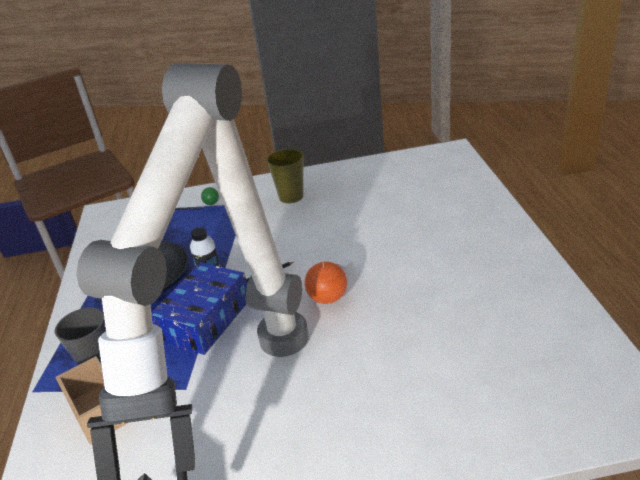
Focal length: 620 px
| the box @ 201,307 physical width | 0.1 metres |
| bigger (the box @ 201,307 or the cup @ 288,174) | the box |
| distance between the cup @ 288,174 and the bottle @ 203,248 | 0.3 metres |
